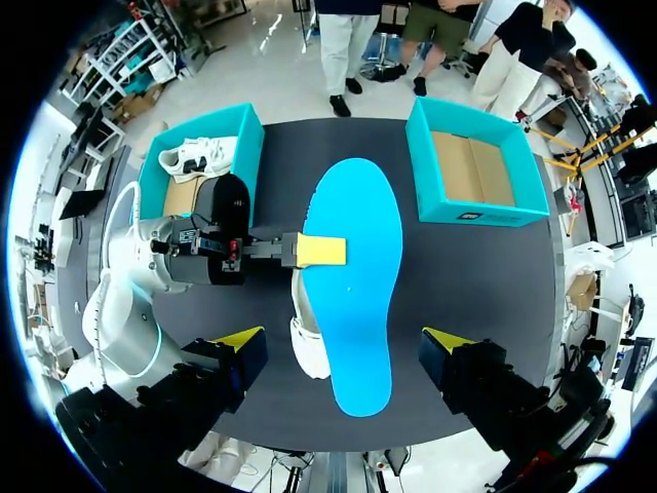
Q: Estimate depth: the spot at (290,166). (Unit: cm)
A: 52.5 cm.
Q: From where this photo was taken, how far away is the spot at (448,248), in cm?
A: 50.3 cm.
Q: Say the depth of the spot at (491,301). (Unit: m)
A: 0.487 m.
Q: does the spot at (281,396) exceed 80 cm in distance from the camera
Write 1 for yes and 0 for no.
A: 0
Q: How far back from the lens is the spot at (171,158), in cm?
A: 42.9 cm.
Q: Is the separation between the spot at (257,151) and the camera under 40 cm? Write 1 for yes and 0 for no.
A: 0
